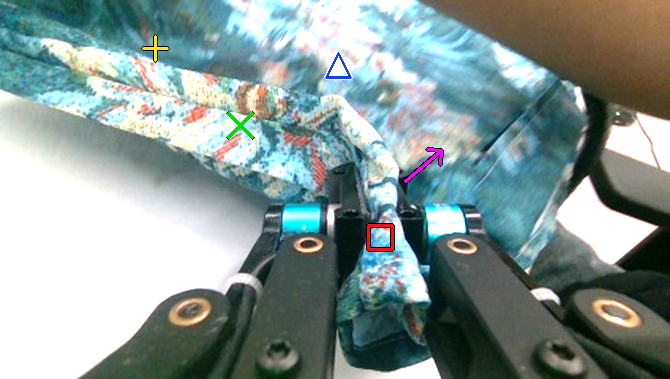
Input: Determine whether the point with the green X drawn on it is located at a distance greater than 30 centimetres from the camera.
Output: no
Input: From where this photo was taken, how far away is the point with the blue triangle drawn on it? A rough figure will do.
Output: 21 centimetres
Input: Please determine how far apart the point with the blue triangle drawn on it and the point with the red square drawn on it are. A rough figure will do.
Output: 16 centimetres
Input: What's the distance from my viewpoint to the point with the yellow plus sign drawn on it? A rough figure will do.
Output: 21 centimetres
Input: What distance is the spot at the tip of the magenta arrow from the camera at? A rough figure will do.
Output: 19 centimetres
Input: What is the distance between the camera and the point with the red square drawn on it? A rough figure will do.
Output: 9 centimetres
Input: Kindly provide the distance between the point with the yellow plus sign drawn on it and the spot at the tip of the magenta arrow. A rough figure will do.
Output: 18 centimetres
